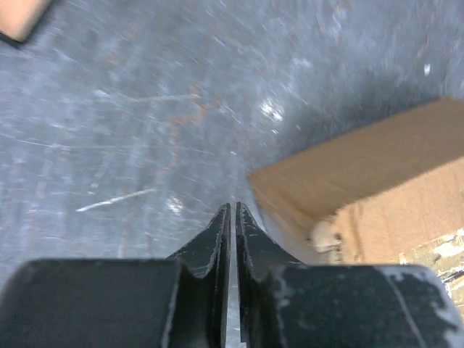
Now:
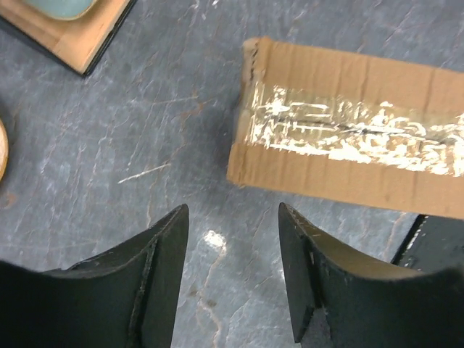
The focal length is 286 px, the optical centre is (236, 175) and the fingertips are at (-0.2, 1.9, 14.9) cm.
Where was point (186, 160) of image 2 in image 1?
[177, 185]
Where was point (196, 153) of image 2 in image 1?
[191, 176]
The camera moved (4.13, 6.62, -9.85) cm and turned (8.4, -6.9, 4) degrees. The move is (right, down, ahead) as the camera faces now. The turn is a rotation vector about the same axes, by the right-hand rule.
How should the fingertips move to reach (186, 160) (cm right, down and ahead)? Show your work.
Same point in image 1: (177, 185)
Lens distortion: small
Corrected for the turn = (177, 185) rotated by (-8.4, 6.9, -4) degrees = (214, 230)
Parallax in y = 230 - 160 = 70 px
Pixels from centre = 230 - 175 = 55 px
Depth = (focal length · move down - pixels from centre · move ahead) / parallax = (286 · 6.62 - 55 · (-9.85)) / 70 = (1893.32 - (-541.75)) / 70 = 2435.07 / 70 = 34.8 cm
Right of the camera = (x - centre x) · depth / focal length = (186 - 236) · 34.8 / 286 = -6.1 cm
Down from the camera = (y - centre y) · depth / focal length = (160 - 175) · 34.8 / 286 = -1.8 cm
Offset = (right, down, depth) - fingertips = (-6.1, -1.8, 34.8) - (-0.2, 1.9, 14.9) = (-5.9, -3.7, 19.9) cm
Would the fingertips close on that exact spot? no
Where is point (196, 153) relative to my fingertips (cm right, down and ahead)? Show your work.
Same point in image 1: (191, 176)
Lens distortion: small
Corrected for the turn = (191, 176) rotated by (-8.4, 6.9, -4) degrees = (227, 220)
Parallax in y = 220 - 153 = 67 px
Pixels from centre = 220 - 175 = 45 px
Depth = (focal length · move down - pixels from centre · move ahead) / parallax = (286 · 6.62 - 45 · (-9.85)) / 67 = (1893.32 - (-443.25)) / 67 = 2336.57 / 67 = 34.9 cm
Right of the camera = (x - centre x) · depth / focal length = (196 - 236) · 34.9 / 286 = -4.9 cm
Down from the camera = (y - centre y) · depth / focal length = (153 - 175) · 34.9 / 286 = -2.7 cm
Offset = (right, down, depth) - fingertips = (-4.9, -2.7, 34.9) - (-0.2, 1.9, 14.9) = (-4.7, -4.6, 20.0) cm
Would the fingertips close on that exact spot? no
